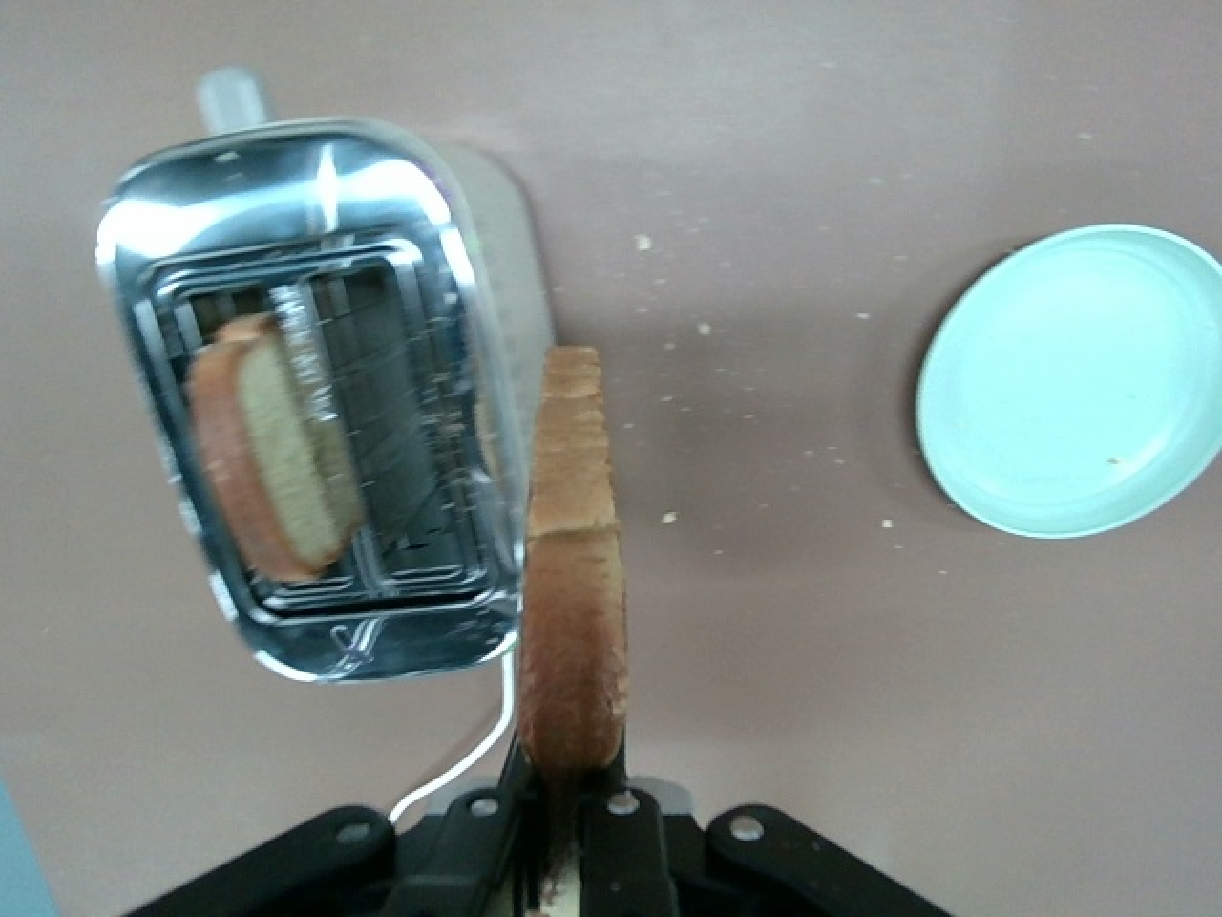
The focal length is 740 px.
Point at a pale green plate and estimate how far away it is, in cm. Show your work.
Position in the image: (1079, 383)
Edge pixels: (1068, 232), (1068, 537)
Size in pixels = 537 − 232 = 305 px
Physical size ≈ 19.8 cm
Depth = focal length × physical size / size in pixels = 740 × 19.8 / 305 = 48.0 cm
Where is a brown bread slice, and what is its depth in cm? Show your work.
Position in the image: (575, 575)
Edge pixels: (526, 565), (623, 565)
Size in pixels = 623 − 526 = 97 px
Physical size ≈ 1.9 cm
Depth = focal length × physical size / size in pixels = 740 × 1.9 / 97 = 14.5 cm
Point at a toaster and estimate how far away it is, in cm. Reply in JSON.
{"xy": [308, 191], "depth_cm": 27.9}
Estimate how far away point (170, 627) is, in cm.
56.7
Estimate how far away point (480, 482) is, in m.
0.319
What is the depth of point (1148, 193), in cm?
43.4
